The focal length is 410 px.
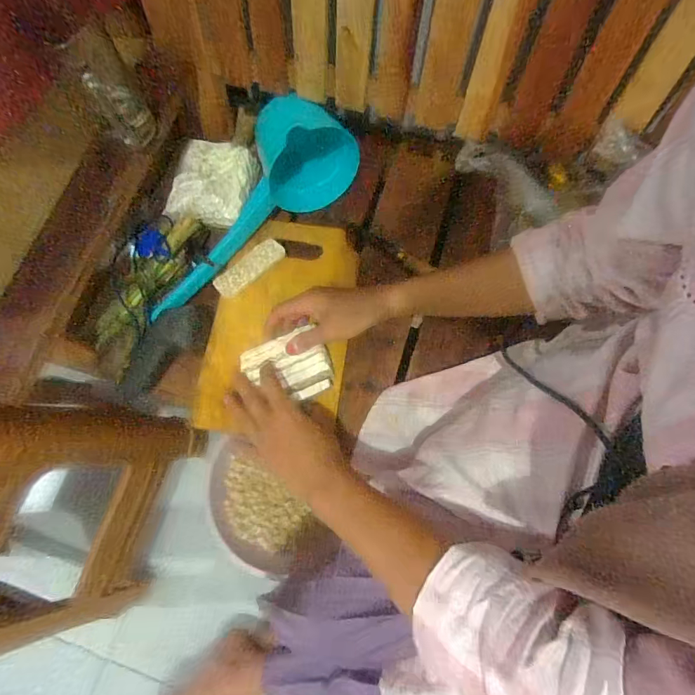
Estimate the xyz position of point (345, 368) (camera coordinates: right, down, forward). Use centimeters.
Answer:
(-0.2, 2.7, 52.2)

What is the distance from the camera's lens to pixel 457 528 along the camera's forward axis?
1.173 ft

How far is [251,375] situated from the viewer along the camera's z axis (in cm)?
47.6

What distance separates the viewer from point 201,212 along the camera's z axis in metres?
0.54

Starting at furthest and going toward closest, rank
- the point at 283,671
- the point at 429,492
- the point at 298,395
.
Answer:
the point at 283,671 > the point at 298,395 > the point at 429,492

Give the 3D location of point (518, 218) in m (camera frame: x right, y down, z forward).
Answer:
(0.210, -0.158, 0.500)

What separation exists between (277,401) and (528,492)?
0.843 feet

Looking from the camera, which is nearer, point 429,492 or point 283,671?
point 429,492

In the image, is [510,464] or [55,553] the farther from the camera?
[55,553]

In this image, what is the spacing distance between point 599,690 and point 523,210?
1.481 feet

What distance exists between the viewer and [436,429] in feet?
1.57

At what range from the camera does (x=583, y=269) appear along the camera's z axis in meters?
0.37

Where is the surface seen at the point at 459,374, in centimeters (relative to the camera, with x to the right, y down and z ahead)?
(13.9, 3.3, 50.4)

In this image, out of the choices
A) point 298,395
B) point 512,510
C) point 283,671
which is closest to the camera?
point 512,510

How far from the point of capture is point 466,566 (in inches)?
10.99

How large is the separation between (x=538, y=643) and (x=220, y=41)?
26.23 inches

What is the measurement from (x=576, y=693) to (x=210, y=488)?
768 millimetres

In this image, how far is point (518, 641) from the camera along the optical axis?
236 mm

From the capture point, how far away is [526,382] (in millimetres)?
406

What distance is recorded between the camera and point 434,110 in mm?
489

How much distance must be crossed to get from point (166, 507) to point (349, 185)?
70.4 centimetres

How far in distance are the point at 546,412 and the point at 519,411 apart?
0.079 feet
